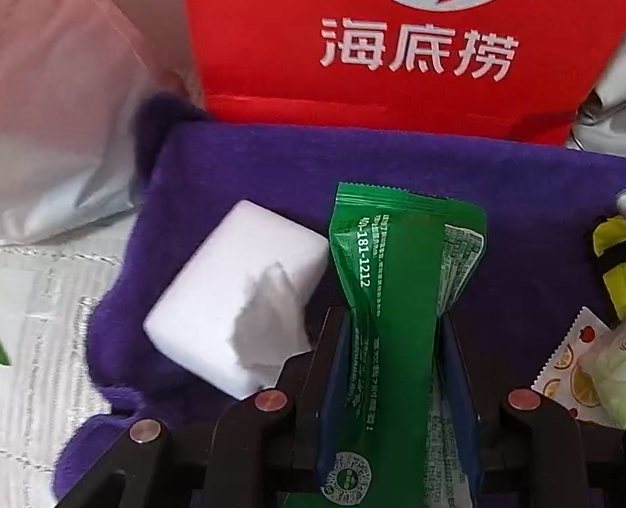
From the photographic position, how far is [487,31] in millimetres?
163

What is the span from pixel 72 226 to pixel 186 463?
0.189 metres

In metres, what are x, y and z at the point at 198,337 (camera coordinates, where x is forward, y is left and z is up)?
(0.158, 0.046, -0.033)

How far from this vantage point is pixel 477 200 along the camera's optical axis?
0.232 m

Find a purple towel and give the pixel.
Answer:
(525,192)

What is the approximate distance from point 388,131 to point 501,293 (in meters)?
0.109

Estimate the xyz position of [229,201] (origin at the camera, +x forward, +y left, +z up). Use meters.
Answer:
(0.219, 0.045, 0.027)

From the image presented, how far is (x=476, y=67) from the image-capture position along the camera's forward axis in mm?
182

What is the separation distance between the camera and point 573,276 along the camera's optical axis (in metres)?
0.209

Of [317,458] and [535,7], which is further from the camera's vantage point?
[535,7]

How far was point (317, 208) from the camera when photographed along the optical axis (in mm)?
227

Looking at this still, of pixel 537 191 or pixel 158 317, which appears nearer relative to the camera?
pixel 158 317

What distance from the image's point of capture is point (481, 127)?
21.6 cm

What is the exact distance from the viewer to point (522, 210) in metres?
0.229

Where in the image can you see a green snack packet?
(395, 321)

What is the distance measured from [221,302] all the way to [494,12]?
0.572 feet

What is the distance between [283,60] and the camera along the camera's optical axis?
0.190 meters

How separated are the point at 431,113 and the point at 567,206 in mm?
108

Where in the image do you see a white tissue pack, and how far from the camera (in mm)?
(219, 294), 169 mm

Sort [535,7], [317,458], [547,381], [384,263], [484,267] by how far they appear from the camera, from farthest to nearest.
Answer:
[484,267] > [547,381] > [535,7] > [384,263] > [317,458]
